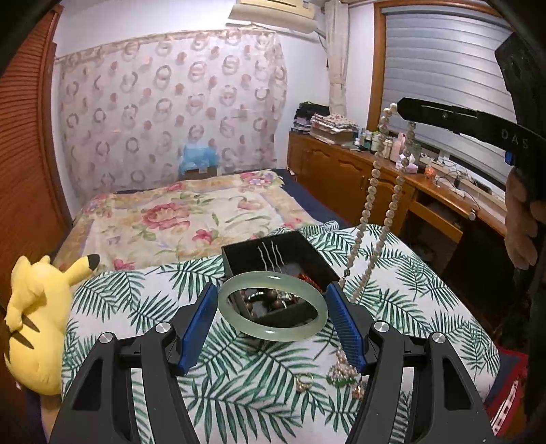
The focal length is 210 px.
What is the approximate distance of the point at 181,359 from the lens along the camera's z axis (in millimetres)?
61

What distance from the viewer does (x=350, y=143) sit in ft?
5.268

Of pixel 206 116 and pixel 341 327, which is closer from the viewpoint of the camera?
pixel 341 327

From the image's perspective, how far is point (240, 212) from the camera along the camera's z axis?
1055mm

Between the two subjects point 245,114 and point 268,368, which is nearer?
point 268,368

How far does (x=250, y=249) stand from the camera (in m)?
0.318

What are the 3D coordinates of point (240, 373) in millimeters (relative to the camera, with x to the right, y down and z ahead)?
(-37, 163, 201)

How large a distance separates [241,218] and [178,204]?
1.299 ft

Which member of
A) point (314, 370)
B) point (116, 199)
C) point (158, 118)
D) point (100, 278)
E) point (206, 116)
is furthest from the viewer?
point (206, 116)

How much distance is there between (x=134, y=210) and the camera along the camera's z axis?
1013mm

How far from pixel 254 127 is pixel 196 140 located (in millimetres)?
591

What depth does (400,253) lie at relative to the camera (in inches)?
15.69

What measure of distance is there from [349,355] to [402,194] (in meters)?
1.346

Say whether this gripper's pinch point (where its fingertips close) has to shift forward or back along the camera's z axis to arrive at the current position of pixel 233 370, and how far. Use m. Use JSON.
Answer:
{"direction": "forward", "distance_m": 0.073}

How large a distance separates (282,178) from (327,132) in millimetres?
653

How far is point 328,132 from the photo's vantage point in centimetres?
162.0

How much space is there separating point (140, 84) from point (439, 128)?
247.7 centimetres

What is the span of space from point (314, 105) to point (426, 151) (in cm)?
116.2

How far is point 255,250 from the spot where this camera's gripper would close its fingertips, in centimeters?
19.4

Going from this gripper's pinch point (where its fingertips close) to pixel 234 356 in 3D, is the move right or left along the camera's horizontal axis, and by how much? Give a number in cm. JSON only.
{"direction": "left", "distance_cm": 4.6}

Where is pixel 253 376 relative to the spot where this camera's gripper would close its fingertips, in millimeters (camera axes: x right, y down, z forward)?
(-22, 130, 69)

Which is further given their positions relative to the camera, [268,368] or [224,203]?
[224,203]

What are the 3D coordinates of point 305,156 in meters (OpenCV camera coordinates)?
(0.330, -0.763, 1.992)

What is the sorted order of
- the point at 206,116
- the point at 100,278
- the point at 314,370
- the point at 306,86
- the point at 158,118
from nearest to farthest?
the point at 314,370 → the point at 100,278 → the point at 158,118 → the point at 206,116 → the point at 306,86

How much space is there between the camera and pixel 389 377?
0.047 metres

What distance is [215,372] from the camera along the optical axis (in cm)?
19.8

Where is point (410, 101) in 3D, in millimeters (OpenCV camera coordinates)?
(99, -94, 104)
